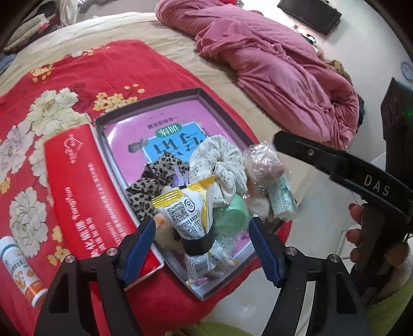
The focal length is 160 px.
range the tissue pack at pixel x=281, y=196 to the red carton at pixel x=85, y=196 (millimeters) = 228
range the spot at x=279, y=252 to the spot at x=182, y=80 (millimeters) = 408
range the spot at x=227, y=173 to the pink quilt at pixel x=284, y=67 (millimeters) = 409
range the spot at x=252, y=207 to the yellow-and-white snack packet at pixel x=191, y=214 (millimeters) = 108
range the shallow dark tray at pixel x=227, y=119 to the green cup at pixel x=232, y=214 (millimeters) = 198
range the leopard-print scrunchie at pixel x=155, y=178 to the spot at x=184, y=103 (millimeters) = 192
